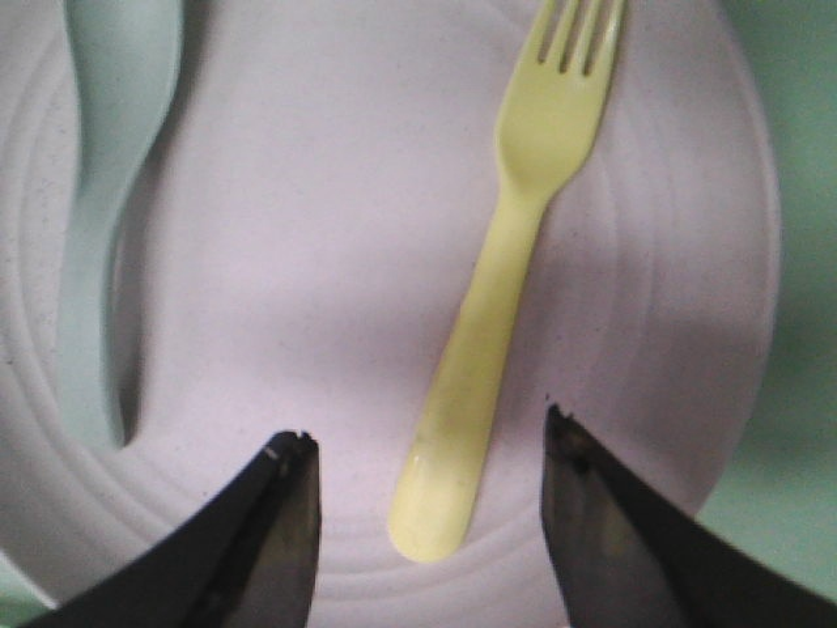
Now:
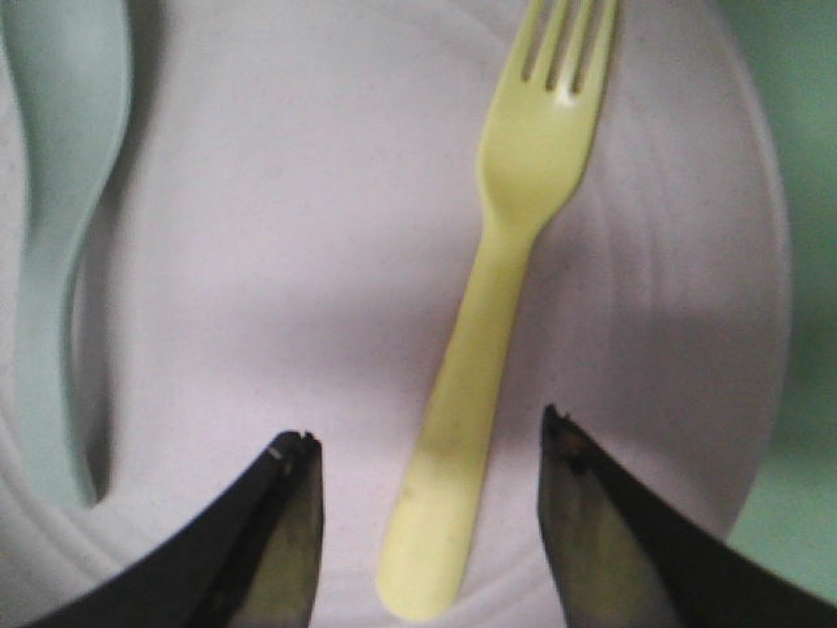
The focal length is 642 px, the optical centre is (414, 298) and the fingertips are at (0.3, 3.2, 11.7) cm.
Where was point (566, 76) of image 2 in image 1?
[578, 59]
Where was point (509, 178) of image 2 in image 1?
[523, 148]
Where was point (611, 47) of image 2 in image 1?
[620, 33]
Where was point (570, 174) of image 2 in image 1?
[580, 148]
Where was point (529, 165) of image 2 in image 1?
[542, 138]
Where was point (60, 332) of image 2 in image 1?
[103, 280]
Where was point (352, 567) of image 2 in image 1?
[364, 511]
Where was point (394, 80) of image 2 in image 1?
[420, 60]
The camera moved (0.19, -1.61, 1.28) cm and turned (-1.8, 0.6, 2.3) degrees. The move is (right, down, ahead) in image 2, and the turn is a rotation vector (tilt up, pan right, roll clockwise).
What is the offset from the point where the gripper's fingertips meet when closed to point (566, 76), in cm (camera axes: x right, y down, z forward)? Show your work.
In image 1: (578, 59)
Lens distortion: small
Corrected for the turn = (578, 59) rotated by (1.8, -0.6, -2.3) degrees = (563, 30)
Parallax in y = 30 − 76 = -46 px
Pixels from centre = 30 − 298 = -268 px
Depth = (focal length × move down − pixels from centre × move ahead) / parallax = (642 × (-1.61) − (-268) × 1.28) / (-46) = (-1033.62 − (-343.04)) / (-46) = -690.58 / (-46) = 15.0 cm
Right of the camera = (x − centre x) × depth / focal length = (566 − 414) × 15.0 / 642 = 3.6 cm
Down from the camera = (y − centre y) × depth / focal length = (76 − 298) × 15.0 / 642 = -5.2 cm
Offset = (right, down, depth) − fingertips = (3.6, -5.2, 15.0) − (0.3, 3.2, 11.7) = (3.3, -8.4, 3.3) cm
Between the fingers? no
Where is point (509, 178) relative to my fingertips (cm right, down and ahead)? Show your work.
In image 1: (523, 148)
Lens distortion: small
Corrected for the turn = (523, 148) rotated by (1.8, -0.6, -2.3) degrees = (510, 123)
Parallax in y = 123 − 178 = -55 px
Pixels from centre = 123 − 298 = -175 px
Depth = (focal length × move down − pixels from centre × move ahead) / parallax = (642 × (-1.61) − (-175) × 1.28) / (-55) = (-1033.62 − (-224)) / (-55) = -809.62 / (-55) = 14.7 cm
Right of the camera = (x − centre x) × depth / focal length = (509 − 414) × 14.7 / 642 = 2.2 cm
Down from the camera = (y − centre y) × depth / focal length = (178 − 298) × 14.7 / 642 = -2.7 cm
Offset = (right, down, depth) − fingertips = (2.2, -2.7, 14.7) − (0.3, 3.2, 11.7) = (1.9, -5.9, 3.0) cm
Between the fingers? no
